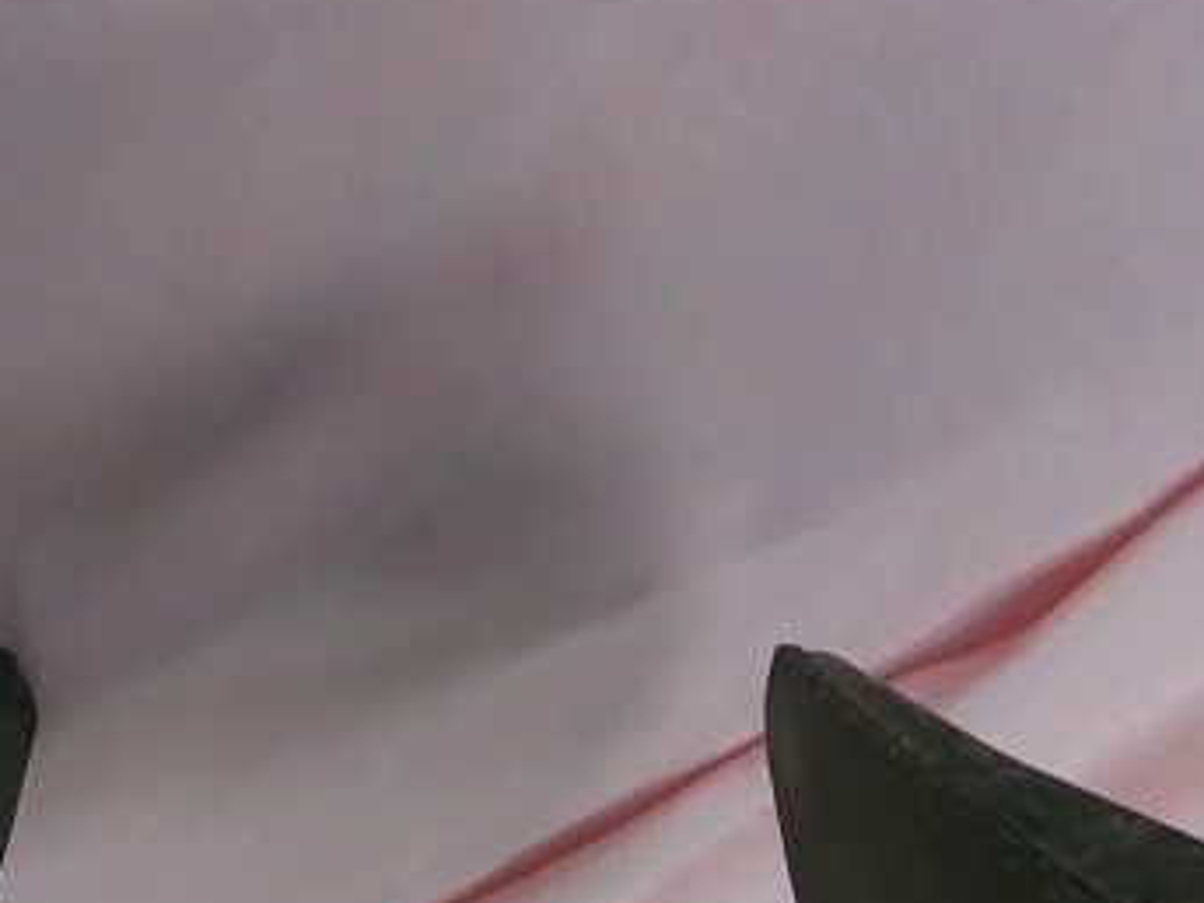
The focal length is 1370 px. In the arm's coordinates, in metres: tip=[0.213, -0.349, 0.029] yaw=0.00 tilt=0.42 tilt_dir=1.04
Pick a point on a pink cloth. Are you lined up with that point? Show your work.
Pink cloth: pixel (393, 218)
Spot straight below the gripper: (373, 613)
Gap right in the image ≈ 0.003 m
Gap up in the image ≈ 0.047 m
Image right, in the arm's axes = (cos(yaw), sin(yaw)) = (cos(0.00), sin(0.00)) = (1.000, 0.000)
Image up, in the arm's axes = (-sin(yaw), cos(yaw)) = (0.000, 1.000)
Move = gap right × image right + gap up × image up = 0.003 × (1.000, 0.000) + 0.047 × (0.000, 1.000) = (0.003, 0.047) m
Goal = tip + move = (0.213, -0.349) + (0.003, 0.047) = (0.216, -0.302) m
Length of the move = √(0.003² + 0.047²) = 0.047 m
Lined up (within 0.02 m)? 0.047 ≥ 0.02, so no
